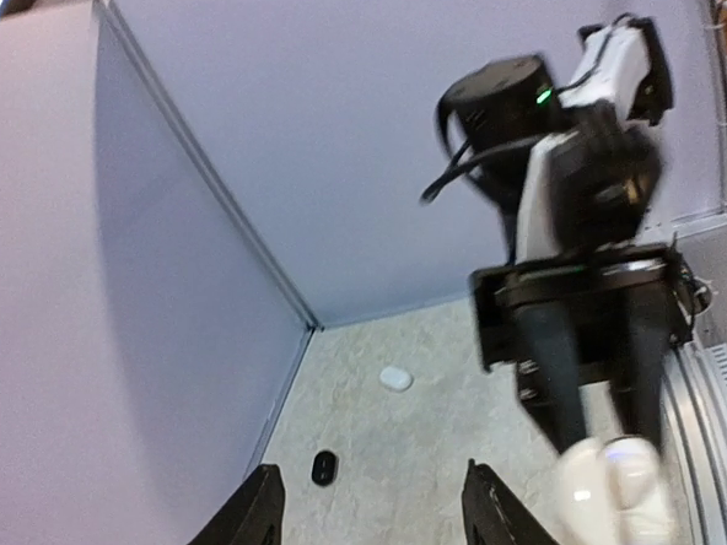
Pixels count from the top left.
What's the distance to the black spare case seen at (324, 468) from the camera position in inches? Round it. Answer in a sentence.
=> In this image, the depth of the black spare case seen at (324, 468) is roughly 25 inches.
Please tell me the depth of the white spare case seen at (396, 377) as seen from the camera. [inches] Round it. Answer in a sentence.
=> Seen from the camera, the white spare case seen at (396, 377) lies at a depth of 30 inches.
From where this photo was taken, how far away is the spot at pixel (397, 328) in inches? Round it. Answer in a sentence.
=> Seen from the camera, the spot at pixel (397, 328) lies at a depth of 35 inches.
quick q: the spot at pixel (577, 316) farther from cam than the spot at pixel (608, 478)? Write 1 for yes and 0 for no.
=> 1
